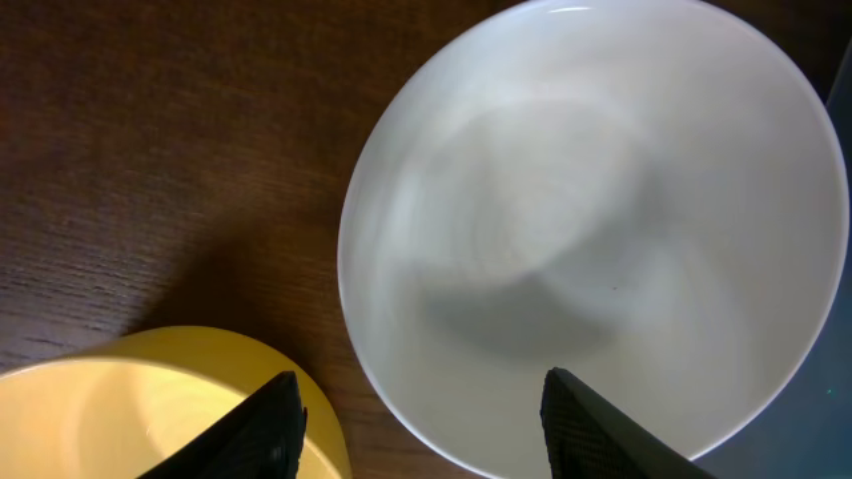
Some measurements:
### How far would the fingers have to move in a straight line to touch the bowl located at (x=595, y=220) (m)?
Estimated at 0.088 metres.

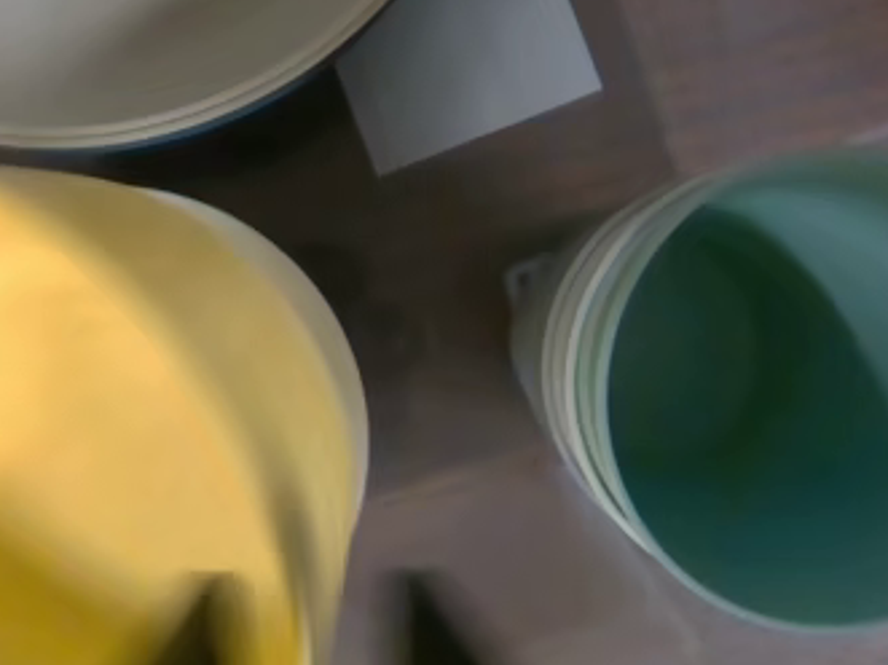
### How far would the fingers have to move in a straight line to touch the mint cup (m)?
Estimated at 0.146 metres.

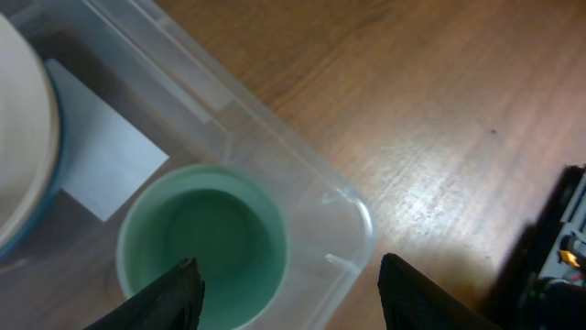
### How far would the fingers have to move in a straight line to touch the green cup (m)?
Estimated at 0.152 metres.

